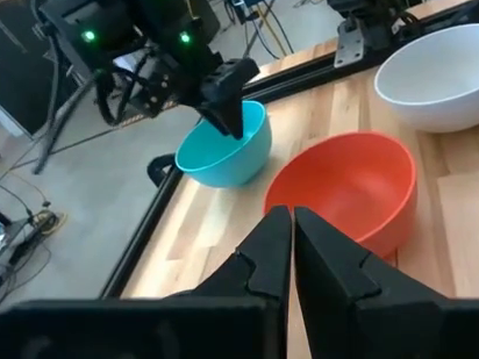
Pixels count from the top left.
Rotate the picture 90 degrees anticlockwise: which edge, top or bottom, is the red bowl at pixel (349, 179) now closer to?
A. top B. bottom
A. top

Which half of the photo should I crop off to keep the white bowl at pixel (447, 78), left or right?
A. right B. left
B. left

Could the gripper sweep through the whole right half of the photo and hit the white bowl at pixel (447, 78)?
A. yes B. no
A. yes

